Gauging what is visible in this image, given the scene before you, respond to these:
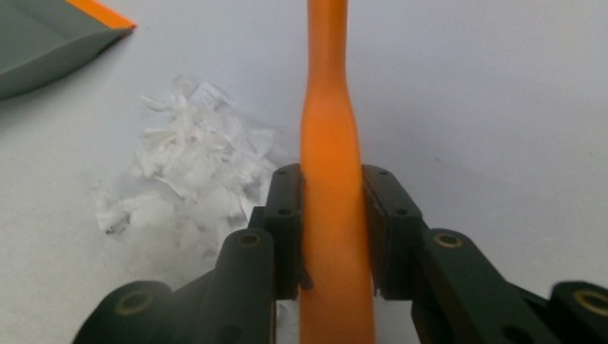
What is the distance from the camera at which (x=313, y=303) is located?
0.079 meters

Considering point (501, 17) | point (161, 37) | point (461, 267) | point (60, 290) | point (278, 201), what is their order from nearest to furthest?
point (461, 267)
point (278, 201)
point (60, 290)
point (501, 17)
point (161, 37)

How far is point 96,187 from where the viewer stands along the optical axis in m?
0.189

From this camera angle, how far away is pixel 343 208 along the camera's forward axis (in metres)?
0.089

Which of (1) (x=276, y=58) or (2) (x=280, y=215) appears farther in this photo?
(1) (x=276, y=58)

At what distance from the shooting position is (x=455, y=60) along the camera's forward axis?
0.200 metres

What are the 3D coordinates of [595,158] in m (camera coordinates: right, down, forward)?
(0.157, -0.007, 0.167)

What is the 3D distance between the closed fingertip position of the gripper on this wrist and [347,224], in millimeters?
26

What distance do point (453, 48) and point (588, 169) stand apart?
0.104m

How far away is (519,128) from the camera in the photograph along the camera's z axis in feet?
0.583

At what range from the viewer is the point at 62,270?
17.0cm

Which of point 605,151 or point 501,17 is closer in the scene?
point 605,151

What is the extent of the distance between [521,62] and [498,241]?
0.118 metres

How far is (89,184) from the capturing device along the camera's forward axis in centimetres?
19.0

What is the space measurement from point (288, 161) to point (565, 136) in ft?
0.512

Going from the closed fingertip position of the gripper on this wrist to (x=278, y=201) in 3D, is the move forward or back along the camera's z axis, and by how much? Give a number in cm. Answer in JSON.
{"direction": "back", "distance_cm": 2.9}

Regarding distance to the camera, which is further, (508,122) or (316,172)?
(508,122)

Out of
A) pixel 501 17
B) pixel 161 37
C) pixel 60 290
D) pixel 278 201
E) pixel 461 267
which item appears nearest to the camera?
pixel 461 267

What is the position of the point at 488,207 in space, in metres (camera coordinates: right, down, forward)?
(0.097, 0.019, 0.162)

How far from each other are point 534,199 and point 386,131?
8.4 cm

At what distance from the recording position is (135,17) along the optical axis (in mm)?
246

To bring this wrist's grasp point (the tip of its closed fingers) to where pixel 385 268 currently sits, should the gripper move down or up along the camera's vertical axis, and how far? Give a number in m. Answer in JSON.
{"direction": "down", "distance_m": 0.018}

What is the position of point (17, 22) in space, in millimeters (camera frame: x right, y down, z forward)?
(-233, -122, 253)

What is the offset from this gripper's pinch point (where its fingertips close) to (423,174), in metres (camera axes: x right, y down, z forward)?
(0.058, -0.005, 0.060)

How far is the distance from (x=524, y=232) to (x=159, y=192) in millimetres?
198

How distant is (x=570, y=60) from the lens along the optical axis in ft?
0.632

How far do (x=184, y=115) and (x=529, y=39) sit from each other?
231mm
